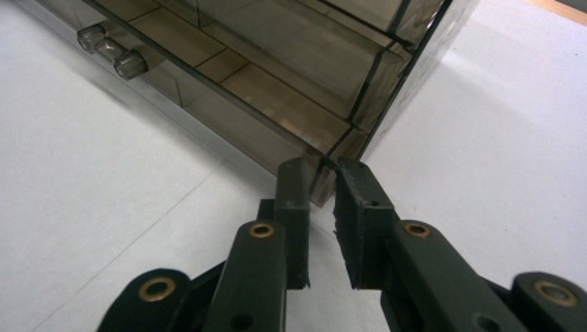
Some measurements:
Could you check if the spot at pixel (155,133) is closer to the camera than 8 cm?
no
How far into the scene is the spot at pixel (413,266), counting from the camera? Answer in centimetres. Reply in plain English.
The distance from the camera to the spot at pixel (413,266) is 5.8 cm.
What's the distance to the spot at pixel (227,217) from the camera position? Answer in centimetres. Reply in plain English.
From the lens, the spot at pixel (227,217) is about 11.8 cm away.
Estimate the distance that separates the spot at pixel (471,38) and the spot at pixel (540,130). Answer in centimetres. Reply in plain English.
The spot at pixel (471,38) and the spot at pixel (540,130) are 8.7 cm apart.
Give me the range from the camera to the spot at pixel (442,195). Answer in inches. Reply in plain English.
The spot at pixel (442,195) sits 5.4 in from the camera.
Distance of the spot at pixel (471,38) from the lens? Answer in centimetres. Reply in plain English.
The distance from the camera to the spot at pixel (471,38) is 21.9 cm.
